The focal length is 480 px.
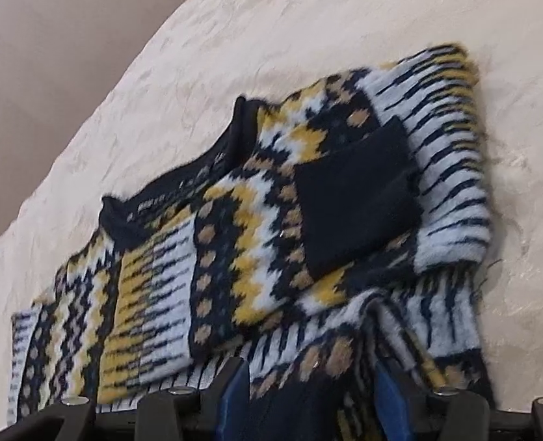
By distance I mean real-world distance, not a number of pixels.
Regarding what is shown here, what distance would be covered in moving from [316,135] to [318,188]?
4.1 centimetres

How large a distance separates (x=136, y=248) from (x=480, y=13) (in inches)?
11.13

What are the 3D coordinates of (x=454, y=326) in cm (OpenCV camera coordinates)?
(6.1, 3.5, 15.3)

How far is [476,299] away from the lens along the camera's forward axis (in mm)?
157

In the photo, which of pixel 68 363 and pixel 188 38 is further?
pixel 188 38

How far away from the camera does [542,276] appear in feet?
0.469

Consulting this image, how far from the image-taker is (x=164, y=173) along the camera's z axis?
39.8 cm

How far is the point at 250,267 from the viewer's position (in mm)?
248

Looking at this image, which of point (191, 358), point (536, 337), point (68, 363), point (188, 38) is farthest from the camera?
point (188, 38)

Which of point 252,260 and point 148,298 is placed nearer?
point 252,260

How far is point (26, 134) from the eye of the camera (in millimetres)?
1282

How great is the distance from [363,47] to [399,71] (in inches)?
2.86

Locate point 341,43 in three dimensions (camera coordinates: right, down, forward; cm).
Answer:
(4.8, -12.7, 33.0)

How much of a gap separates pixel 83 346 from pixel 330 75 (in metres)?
0.264

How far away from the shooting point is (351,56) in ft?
1.014

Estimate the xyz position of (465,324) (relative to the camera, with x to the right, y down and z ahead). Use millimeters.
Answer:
(64, 34, 150)

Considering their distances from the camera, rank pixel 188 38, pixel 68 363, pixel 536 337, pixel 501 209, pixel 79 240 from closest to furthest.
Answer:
pixel 536 337
pixel 501 209
pixel 68 363
pixel 79 240
pixel 188 38

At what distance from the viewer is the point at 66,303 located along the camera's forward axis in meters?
0.406

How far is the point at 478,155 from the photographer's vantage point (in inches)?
7.58

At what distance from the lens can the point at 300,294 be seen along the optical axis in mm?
215

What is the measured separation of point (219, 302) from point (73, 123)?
1.268 meters

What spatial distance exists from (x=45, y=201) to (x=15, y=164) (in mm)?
751
